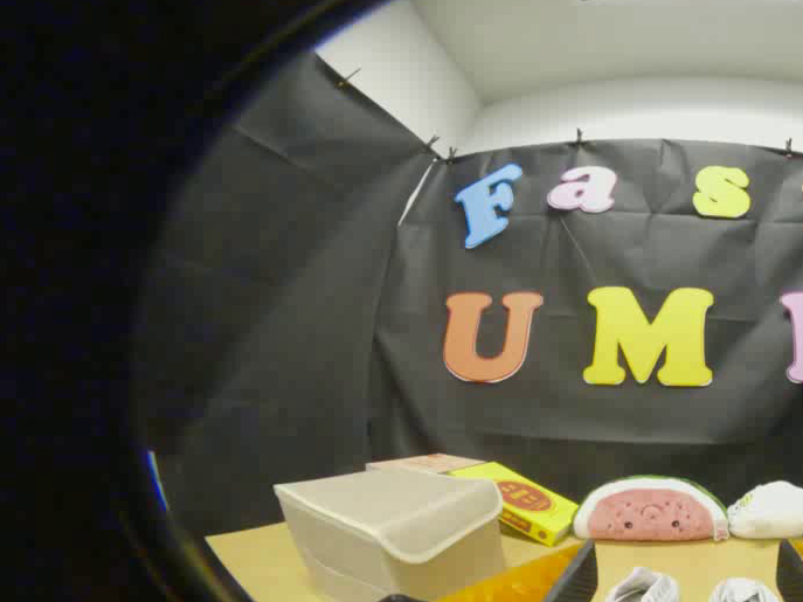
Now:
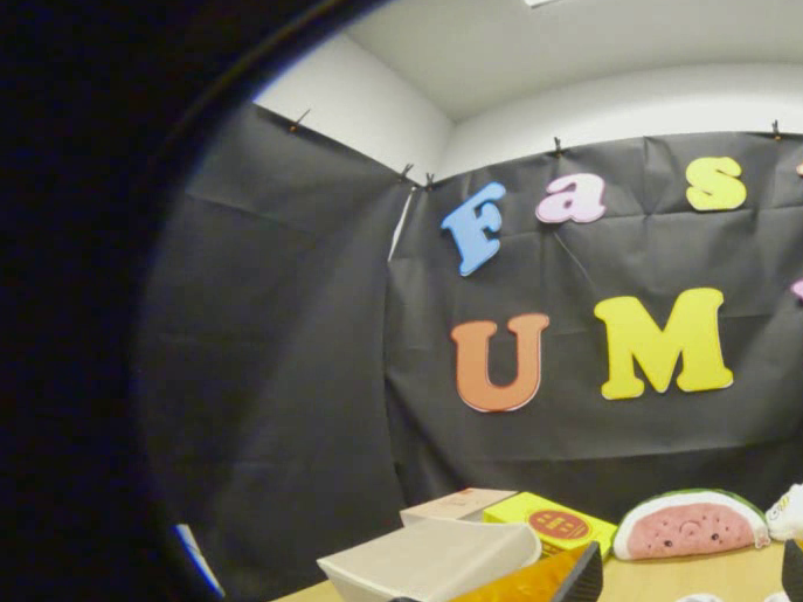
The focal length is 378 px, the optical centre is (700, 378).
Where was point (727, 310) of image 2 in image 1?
[715, 312]
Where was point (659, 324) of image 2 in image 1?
[648, 317]
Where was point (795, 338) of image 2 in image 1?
[777, 347]
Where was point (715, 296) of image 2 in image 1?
[706, 297]
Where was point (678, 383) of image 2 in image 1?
[658, 377]
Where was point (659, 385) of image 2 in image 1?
[640, 375]
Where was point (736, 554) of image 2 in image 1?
[696, 544]
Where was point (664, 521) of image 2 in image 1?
[627, 503]
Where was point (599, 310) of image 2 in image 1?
[592, 297]
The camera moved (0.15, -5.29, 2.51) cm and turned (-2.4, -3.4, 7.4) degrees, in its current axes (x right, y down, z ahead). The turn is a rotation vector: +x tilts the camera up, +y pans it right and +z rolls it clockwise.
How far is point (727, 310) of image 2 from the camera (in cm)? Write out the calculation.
Same point in image 1: (715, 312)
Lens distortion: too large to triangulate
Estimated depth: about 103.1 cm
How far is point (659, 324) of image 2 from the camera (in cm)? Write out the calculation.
Same point in image 1: (648, 317)
Lens distortion: too large to triangulate
Estimated depth: about 102.8 cm
